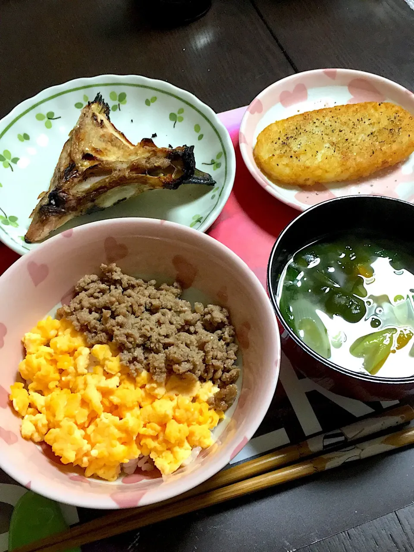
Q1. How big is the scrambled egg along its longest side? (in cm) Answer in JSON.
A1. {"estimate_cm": 9.9}

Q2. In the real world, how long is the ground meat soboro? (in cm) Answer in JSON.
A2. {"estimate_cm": 9.4}

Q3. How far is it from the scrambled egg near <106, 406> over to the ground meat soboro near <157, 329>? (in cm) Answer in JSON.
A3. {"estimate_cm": 4.5}

